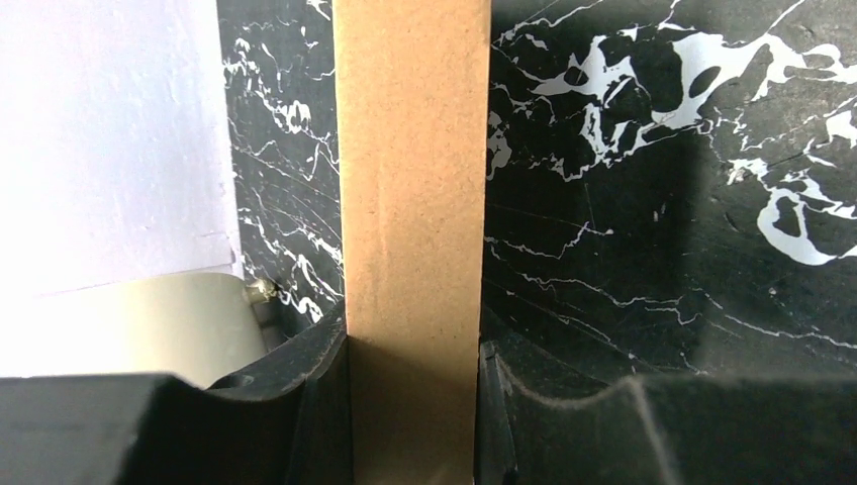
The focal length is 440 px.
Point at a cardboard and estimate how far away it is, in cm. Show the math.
Position in the image: (411, 42)
Edges: (344, 242), (482, 242)
Apparent size = 482 − 344 = 138 px
True size ≈ 2.9 cm
Depth = focal length × true size / apparent size = 440 × 2.9 / 138 = 9.2 cm
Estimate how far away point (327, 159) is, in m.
0.316
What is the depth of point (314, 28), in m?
0.295
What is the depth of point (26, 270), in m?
0.434
